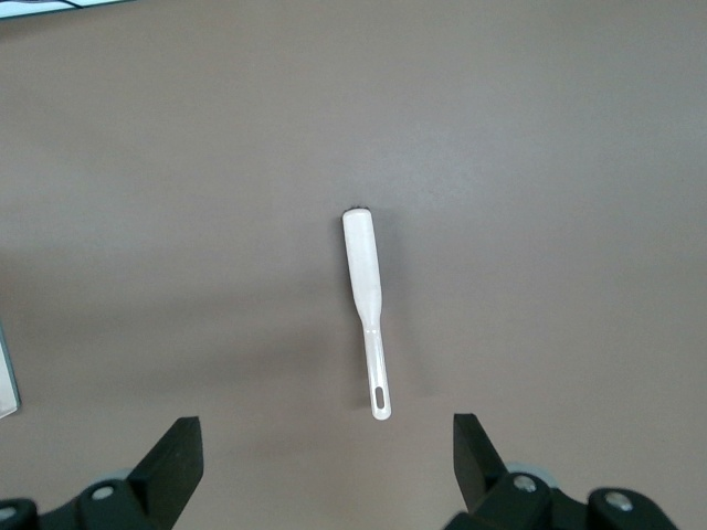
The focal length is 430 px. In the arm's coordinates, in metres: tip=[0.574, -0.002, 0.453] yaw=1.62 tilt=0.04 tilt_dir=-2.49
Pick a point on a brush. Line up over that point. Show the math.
Brush: at (366, 289)
Going straight down, the gripper lands at: (352, 285)
Gap right in the picture ≈ 0.019 m
Gap up in the picture ≈ -0.005 m
Picture right, in the arm's axes = (cos(yaw), sin(yaw)) = (cos(1.62), sin(1.62)) = (-0.049, 0.999)
Picture up, in the arm's axes = (-sin(yaw), cos(yaw)) = (-0.999, -0.049)
Move = gap right · picture right + gap up · picture up = 0.019 · (-0.049, 0.999) + (-0.005) · (-0.999, -0.049) = (0.004, 0.019) m
New position = tip + move = (0.574, -0.002) + (0.004, 0.019) = (0.578, 0.017) m
Length of the move = √(0.004² + 0.019²) = 0.019 m
Lined up already (within 0.02 m)? 0.019 < 0.02, so yes
